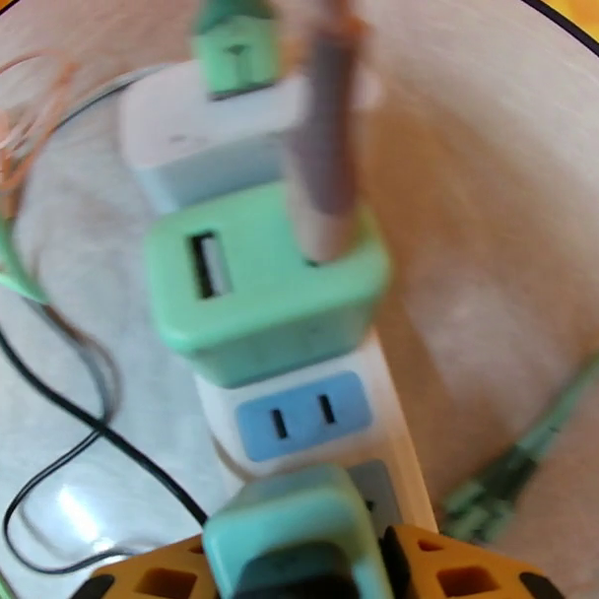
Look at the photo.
### Which of the empty socket near (301, 415) or the plug near (286, 522) could a straight wire from the camera reach only using the longer length? Return JSON.
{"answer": "the empty socket"}

### Which of the plug near (286, 522) or the empty socket near (301, 415) could the wrist camera touch with a shorter straight move? Return JSON.
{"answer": "the plug"}

### If the empty socket near (301, 415) were packed so it is in the same image column as the white adapter near (203, 148), would that mean pushing it right? Return JSON.
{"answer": "no"}

### If the wrist rolled 180 degrees so the camera is upside down, would the empty socket near (301, 415) show up to the left or right of the white adapter near (203, 148)? Return JSON.
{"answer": "left"}

